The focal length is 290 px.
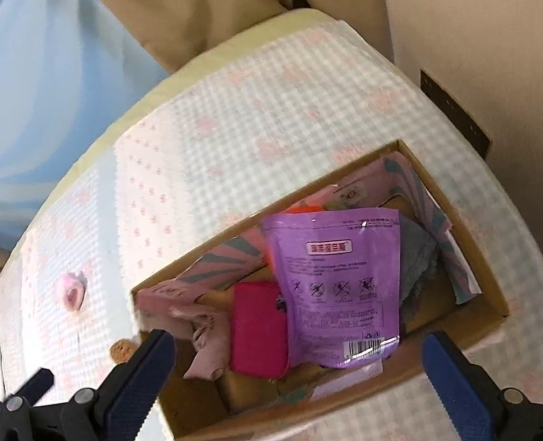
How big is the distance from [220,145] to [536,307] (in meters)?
0.478

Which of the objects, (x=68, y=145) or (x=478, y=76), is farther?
(x=68, y=145)

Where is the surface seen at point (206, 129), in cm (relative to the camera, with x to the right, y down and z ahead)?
(-11.4, -15.8, 48.2)

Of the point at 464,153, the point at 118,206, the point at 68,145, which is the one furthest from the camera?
the point at 68,145

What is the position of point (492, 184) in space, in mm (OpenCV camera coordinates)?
(246, -47, 261)

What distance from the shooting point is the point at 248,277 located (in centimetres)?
33.4

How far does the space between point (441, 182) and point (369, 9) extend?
0.532 meters

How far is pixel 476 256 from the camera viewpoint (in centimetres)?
17.3

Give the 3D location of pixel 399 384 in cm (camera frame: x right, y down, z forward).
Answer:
(8.6, 11.1, 16.2)

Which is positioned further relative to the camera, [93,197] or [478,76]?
[93,197]

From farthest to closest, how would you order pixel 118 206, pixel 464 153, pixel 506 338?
pixel 118 206 > pixel 464 153 > pixel 506 338

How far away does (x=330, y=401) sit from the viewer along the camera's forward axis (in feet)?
0.593

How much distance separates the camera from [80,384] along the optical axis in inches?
16.76

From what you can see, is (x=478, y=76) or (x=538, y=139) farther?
(x=478, y=76)

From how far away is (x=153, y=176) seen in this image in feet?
1.631

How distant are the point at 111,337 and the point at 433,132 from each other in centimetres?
58.1

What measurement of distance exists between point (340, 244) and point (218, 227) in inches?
8.34

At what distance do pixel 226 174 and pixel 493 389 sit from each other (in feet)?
1.334

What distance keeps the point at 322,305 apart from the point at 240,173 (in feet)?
0.786

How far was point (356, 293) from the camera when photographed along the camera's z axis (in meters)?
0.230

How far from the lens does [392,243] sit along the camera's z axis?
21.4 centimetres

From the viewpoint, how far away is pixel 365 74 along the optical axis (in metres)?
0.393

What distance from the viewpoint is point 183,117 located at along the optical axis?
52.4 cm
